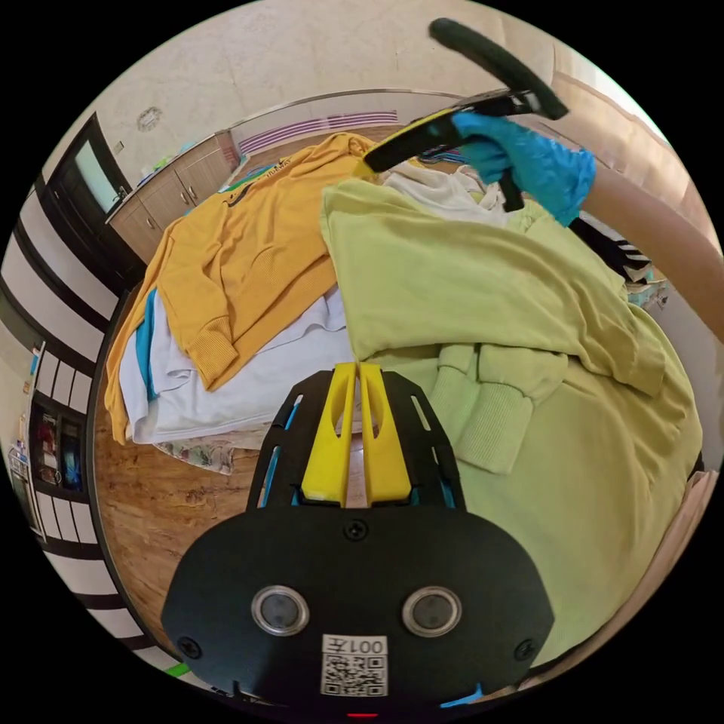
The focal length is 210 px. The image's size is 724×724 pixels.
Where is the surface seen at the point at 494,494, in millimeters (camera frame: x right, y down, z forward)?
(116, 116, 150)

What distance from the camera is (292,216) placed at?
0.993 feet

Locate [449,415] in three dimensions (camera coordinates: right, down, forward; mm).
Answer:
(76, 44, 181)

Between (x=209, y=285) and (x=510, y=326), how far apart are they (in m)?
0.393

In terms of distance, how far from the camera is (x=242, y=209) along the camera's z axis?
1.209 feet

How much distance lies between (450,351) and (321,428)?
0.157 metres

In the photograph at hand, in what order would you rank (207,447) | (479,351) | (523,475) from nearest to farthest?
1. (523,475)
2. (479,351)
3. (207,447)

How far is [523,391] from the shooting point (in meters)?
0.163

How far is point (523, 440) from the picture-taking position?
0.157 metres

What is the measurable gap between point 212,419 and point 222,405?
32mm

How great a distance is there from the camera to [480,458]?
0.157m

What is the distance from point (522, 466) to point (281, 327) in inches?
12.05

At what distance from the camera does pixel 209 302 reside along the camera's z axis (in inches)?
9.77

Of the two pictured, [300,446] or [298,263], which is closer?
[300,446]

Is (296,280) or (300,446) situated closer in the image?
(300,446)

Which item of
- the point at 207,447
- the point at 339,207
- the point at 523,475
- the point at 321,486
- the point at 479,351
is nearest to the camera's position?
the point at 321,486

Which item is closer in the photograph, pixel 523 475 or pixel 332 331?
pixel 523 475

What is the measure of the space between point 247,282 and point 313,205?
18.4 cm

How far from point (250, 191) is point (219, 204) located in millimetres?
97

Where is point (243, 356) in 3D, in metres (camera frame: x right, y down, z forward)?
(-0.159, -0.013, 0.248)

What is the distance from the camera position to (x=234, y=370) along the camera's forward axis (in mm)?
243

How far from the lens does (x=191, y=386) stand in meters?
0.243

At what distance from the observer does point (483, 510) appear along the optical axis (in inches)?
5.84
